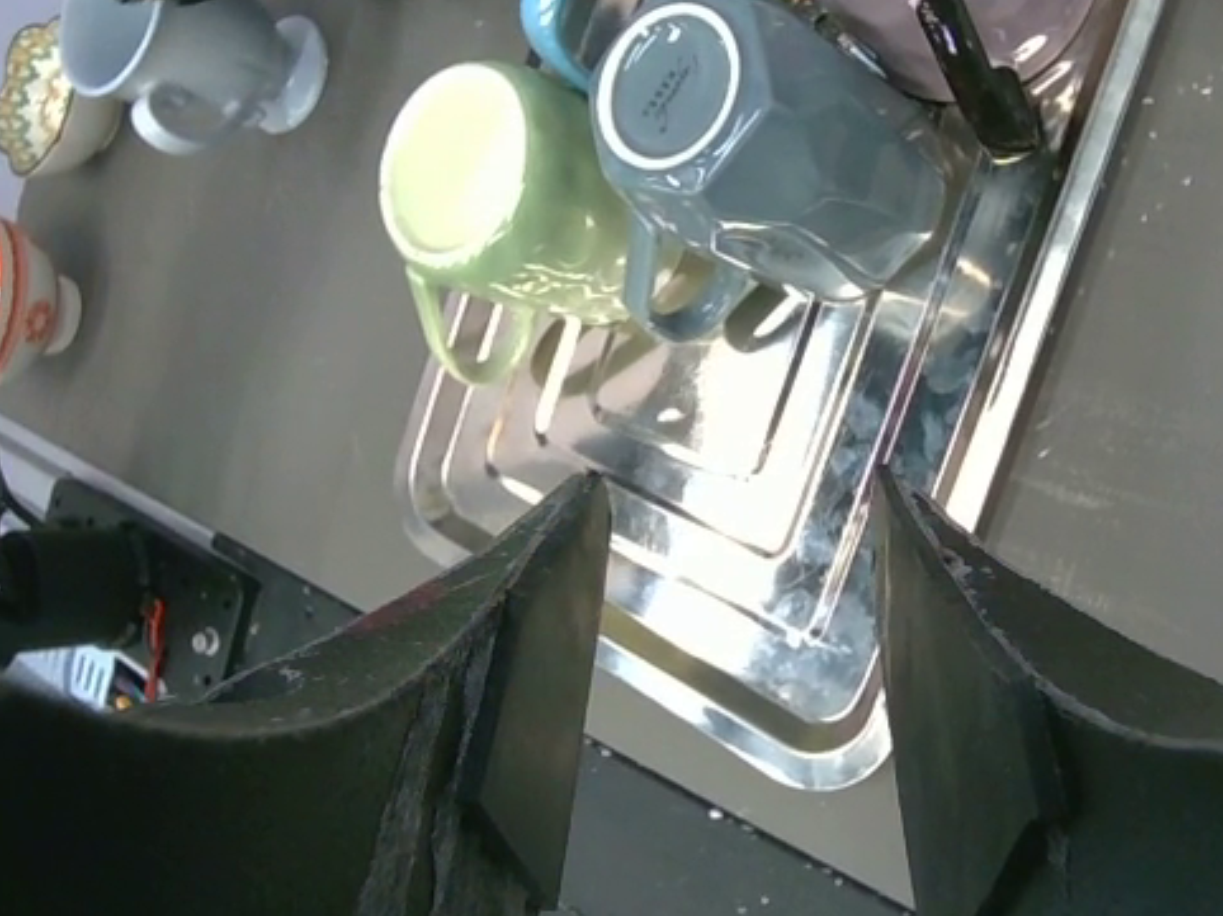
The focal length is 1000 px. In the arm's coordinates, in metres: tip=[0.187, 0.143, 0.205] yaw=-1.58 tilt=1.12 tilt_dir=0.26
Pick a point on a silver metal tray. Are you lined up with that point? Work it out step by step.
Silver metal tray: pixel (739, 447)
Where the gripper would land if it went straight down: (1047, 520)
Gap right in the picture ≈ -0.114 m
Gap up in the picture ≈ 0.028 m
Picture right, in the arm's axes = (cos(yaw), sin(yaw)) = (cos(-1.58), sin(-1.58)) = (-0.009, -1.000)
Picture up, in the arm's axes = (-sin(yaw), cos(yaw)) = (1.000, -0.009)
Move = gap right × picture right + gap up × picture up = -0.114 × (-0.009, -1.000) + 0.028 × (1.000, -0.009) = (0.029, 0.114) m
Target = tip + move = (0.187, 0.143) + (0.029, 0.114) = (0.216, 0.257) m
Length of the move = √(0.029² + 0.114²) = 0.118 m
Lined up (within 0.02 m)? 0.118 ≥ 0.02, so no
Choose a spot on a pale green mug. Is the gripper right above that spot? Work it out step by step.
Pale green mug: pixel (501, 211)
Where the gripper would land if it went straight down: (1047, 520)
Gap right in the picture ≈ -0.152 m
Gap up in the picture ≈ 0.101 m
Picture right, in the arm's axes = (cos(yaw), sin(yaw)) = (cos(-1.58), sin(-1.58)) = (-0.009, -1.000)
Picture up, in the arm's axes = (-sin(yaw), cos(yaw)) = (1.000, -0.009)
Move = gap right × picture right + gap up × picture up = -0.152 × (-0.009, -1.000) + 0.101 × (1.000, -0.009) = (0.102, 0.151) m
Target = tip + move = (0.187, 0.143) + (0.102, 0.151) = (0.289, 0.294) m
Length of the move = √(0.102² + 0.151²) = 0.182 m
Lined up (within 0.02 m)? 0.182 ≥ 0.02, so no
